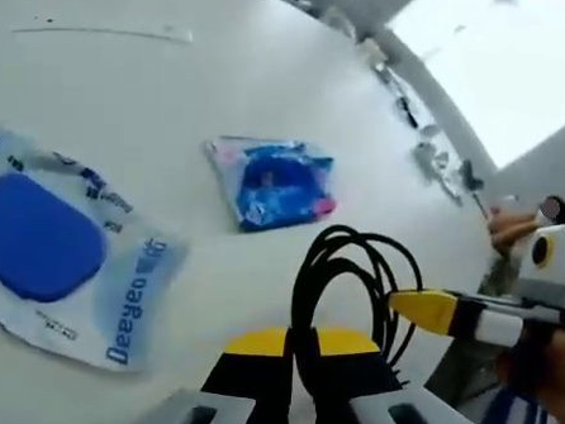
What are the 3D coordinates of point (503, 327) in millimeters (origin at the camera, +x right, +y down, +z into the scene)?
(138, 72, 114)

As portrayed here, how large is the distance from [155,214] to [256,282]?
0.10m

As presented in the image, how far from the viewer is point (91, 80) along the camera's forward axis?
0.21m

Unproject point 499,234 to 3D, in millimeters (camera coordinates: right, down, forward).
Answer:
(1007, 105, 950)

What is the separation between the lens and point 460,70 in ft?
5.43

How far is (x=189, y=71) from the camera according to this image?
302 mm

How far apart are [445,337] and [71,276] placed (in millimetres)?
502

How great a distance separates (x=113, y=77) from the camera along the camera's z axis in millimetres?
227

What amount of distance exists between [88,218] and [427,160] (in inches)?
30.58

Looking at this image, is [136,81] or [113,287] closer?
[113,287]

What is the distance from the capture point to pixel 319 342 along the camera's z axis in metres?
0.09

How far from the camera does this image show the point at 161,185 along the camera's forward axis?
0.21 metres

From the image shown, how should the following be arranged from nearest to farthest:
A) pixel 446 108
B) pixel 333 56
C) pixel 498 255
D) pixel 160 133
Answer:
pixel 160 133, pixel 333 56, pixel 498 255, pixel 446 108

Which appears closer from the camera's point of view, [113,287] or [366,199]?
[113,287]

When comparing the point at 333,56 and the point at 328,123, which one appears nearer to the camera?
the point at 328,123

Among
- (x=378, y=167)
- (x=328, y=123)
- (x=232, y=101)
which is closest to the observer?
(x=232, y=101)

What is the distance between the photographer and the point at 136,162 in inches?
8.12

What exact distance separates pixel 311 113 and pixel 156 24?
303mm

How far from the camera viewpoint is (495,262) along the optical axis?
908mm

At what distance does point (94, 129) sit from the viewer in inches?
7.56

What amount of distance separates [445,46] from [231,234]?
2.52 meters

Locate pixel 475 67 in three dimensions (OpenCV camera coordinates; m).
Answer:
(1.575, -1.200, 1.552)

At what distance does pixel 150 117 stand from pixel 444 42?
251.8 cm
